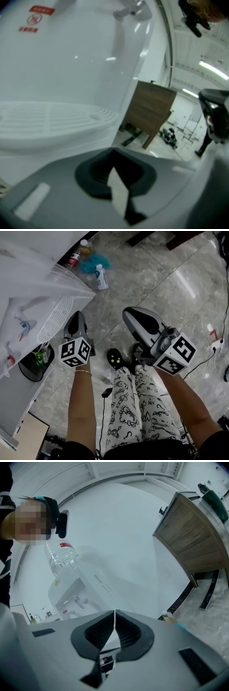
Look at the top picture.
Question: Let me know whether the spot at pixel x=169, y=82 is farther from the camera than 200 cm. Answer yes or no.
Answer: Yes.

